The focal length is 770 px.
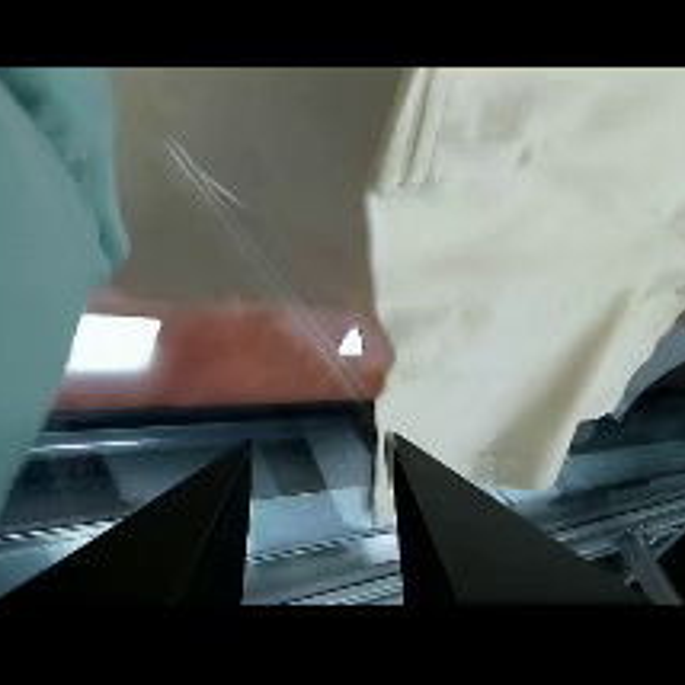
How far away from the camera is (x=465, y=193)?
0.228 m

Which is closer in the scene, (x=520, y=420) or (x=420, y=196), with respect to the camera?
(x=420, y=196)

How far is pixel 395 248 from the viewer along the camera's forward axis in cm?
23.2

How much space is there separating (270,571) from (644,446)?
0.958ft

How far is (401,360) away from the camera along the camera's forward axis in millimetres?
293

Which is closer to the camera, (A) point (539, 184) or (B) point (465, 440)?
(A) point (539, 184)

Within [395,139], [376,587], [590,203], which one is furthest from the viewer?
[376,587]

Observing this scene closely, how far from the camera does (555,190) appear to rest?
0.254 m

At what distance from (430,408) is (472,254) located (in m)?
0.086

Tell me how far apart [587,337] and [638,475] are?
0.268 m

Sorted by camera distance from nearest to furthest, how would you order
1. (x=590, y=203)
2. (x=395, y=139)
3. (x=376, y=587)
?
(x=395, y=139), (x=590, y=203), (x=376, y=587)

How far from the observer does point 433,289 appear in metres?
0.265

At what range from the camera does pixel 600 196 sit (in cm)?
27.0

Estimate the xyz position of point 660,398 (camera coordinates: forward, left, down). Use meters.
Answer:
(0.514, -0.210, 0.037)

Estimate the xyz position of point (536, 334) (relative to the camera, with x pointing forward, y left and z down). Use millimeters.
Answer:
(323, -81, -3)

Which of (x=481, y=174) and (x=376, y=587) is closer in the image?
(x=481, y=174)

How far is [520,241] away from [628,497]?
40.0 cm

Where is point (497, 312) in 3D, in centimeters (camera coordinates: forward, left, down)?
(29.4, -5.9, -1.2)

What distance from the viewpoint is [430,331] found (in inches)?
11.16

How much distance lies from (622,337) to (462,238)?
0.470 feet

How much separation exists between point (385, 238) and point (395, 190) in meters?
0.021

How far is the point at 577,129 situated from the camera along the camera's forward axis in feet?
0.770

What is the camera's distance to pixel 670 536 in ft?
2.236
